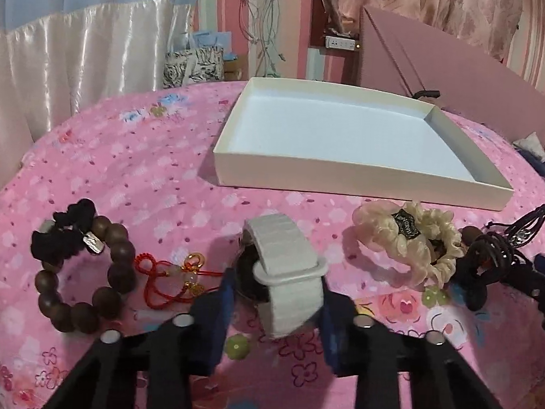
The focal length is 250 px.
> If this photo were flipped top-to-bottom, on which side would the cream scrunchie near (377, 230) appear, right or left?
Right.
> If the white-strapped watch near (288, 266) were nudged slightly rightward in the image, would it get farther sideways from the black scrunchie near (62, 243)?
Yes.
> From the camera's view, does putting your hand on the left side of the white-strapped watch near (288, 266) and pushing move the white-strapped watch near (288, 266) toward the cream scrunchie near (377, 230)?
Yes.
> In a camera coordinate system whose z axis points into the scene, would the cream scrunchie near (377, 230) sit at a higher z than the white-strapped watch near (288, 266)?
Yes.
